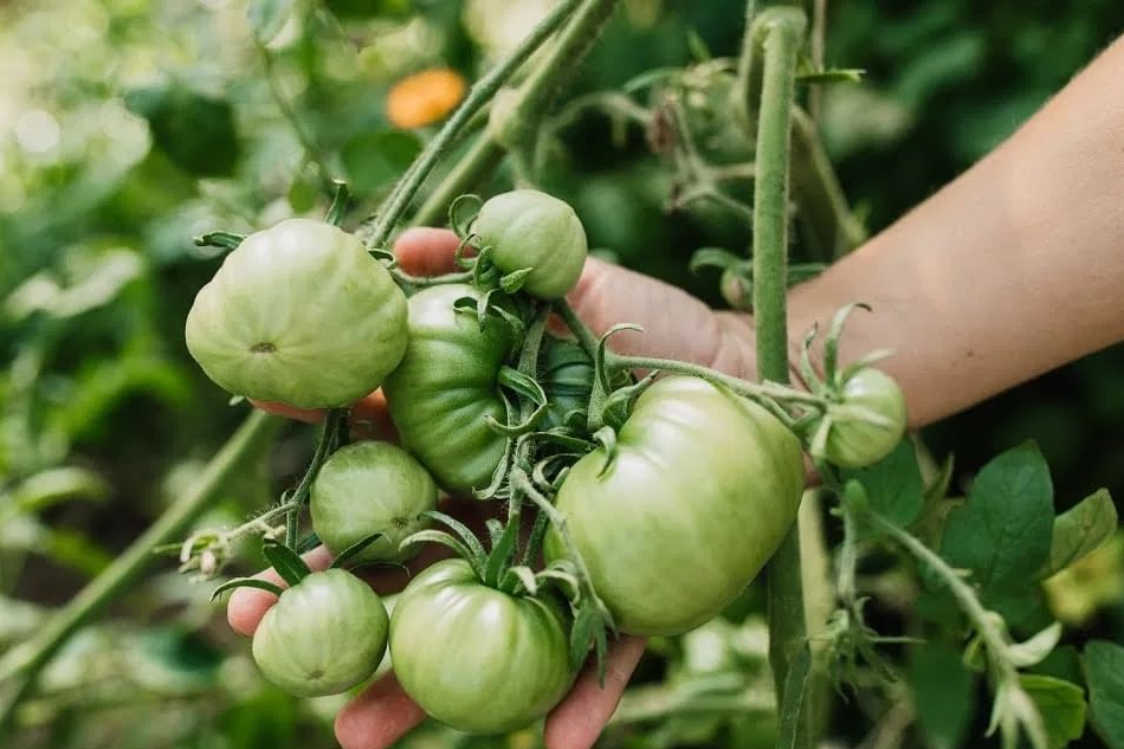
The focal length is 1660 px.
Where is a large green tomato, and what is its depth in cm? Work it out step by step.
Location: (682, 507)
Edges: (606, 604), (757, 406)
Apparent span = √((757 - 606)² + (604 - 406)²) = 249 px
Real span ≈ 7.2 cm
Depth = focal length × real span / apparent span = 1660 × 7.2 / 249 = 48.0 cm
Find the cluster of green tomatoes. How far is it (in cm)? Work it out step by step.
Location: (508, 445)
Edges: (187, 341), (768, 554)
Apparent span = √((768 - 187)² + (554 - 341)²) = 619 px
Real span ≈ 18.2 cm
Depth = focal length × real span / apparent span = 1660 × 18.2 / 619 = 48.8 cm
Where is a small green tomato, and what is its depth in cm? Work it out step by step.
Location: (299, 318)
Edges: (187, 322), (406, 316)
Apparent span = √((406 - 187)² + (322 - 316)²) = 219 px
Real span ≈ 6.4 cm
Depth = focal length × real span / apparent span = 1660 × 6.4 / 219 = 48.5 cm
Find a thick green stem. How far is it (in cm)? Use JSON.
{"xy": [776, 367], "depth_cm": 52.0}
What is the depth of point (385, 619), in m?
0.50
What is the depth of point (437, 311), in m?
0.53
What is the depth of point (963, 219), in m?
0.65
